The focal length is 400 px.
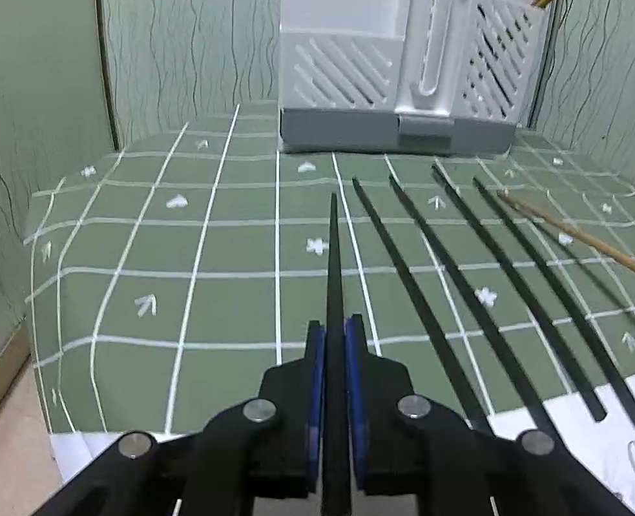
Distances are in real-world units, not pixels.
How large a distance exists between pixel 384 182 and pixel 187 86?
59.6 centimetres

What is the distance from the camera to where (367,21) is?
11.19 inches

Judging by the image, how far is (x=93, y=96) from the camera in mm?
716

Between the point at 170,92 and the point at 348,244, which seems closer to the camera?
the point at 348,244

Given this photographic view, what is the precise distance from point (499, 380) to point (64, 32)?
853 mm

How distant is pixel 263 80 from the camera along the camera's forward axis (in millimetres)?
699

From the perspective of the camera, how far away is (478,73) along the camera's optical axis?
12.21 inches

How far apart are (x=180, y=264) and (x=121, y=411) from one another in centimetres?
9.8

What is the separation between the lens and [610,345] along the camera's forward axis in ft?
0.624

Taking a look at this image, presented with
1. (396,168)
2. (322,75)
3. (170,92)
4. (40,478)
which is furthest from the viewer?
(170,92)

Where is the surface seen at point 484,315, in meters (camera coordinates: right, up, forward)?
(0.093, -0.033, 0.207)

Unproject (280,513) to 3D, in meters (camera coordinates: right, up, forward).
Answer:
(-0.015, -0.096, 0.126)

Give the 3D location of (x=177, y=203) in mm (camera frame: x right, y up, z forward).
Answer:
(-101, 39, 274)

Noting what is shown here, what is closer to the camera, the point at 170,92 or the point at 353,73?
the point at 353,73

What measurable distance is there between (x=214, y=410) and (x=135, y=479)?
0.103 m

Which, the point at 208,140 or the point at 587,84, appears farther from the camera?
the point at 587,84

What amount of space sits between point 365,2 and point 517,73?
15.8cm

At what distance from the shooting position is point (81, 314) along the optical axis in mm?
191

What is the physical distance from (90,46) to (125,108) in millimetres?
172

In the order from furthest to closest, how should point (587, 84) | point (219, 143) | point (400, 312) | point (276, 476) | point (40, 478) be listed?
point (587, 84), point (40, 478), point (219, 143), point (400, 312), point (276, 476)

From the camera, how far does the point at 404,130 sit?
0.331 m

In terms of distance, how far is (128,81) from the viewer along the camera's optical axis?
2.393 ft

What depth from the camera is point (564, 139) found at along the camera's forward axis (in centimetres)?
64.4
